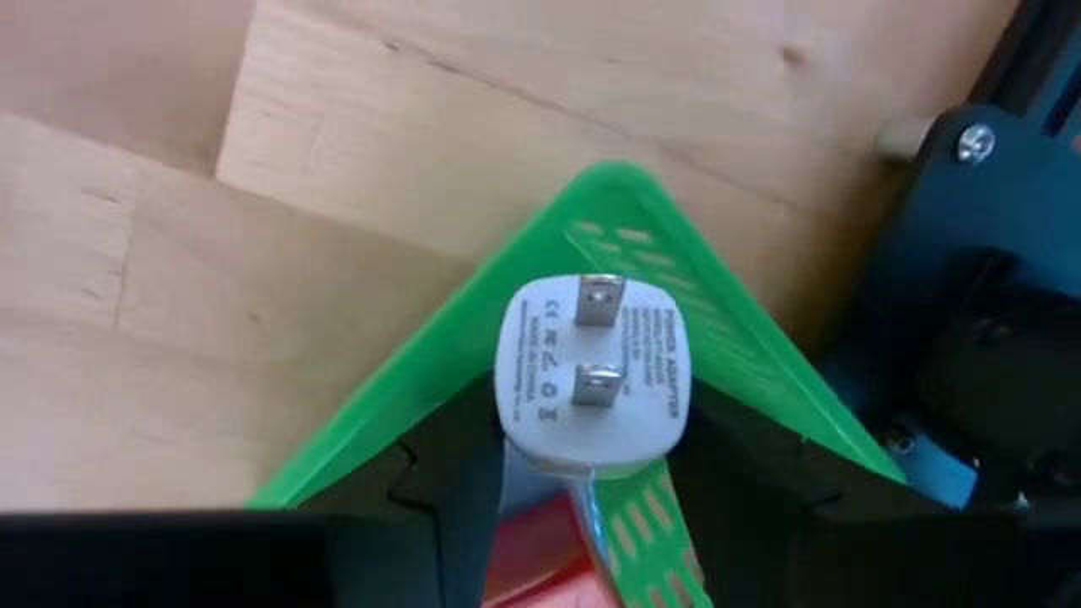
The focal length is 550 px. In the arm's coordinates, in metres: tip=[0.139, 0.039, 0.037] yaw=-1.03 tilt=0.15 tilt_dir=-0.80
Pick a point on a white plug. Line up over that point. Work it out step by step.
White plug: at (590, 380)
Going straight down, the gripper lands at: (592, 396)
Offset right in the image ≈ -0.007 m
Offset up in the image ≈ 0.016 m
Image right, in the arm's axes = (cos(yaw), sin(yaw)) = (cos(-1.03), sin(-1.03)) = (0.515, -0.857)
Image up, in the arm's axes = (-sin(yaw), cos(yaw)) = (0.857, 0.515)
Move = offset right × image right + offset up × image up = -0.007 × (0.515, -0.857) + 0.016 × (0.857, 0.515) = (0.010, 0.014) m
New position = tip + move = (0.139, 0.039) + (0.010, 0.014) = (0.149, 0.053) m
Length of the move = √(0.010² + 0.014²) = 0.017 m
Lined up before the move (within 0.02 m)? 0.017 < 0.02, so yes
